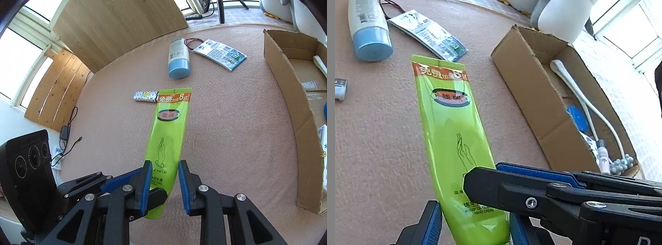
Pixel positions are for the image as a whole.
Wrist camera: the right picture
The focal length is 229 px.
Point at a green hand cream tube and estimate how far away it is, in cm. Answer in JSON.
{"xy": [454, 132], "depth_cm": 13.5}
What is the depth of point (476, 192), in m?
0.112
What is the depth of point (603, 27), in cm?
82.8
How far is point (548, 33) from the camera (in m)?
0.451
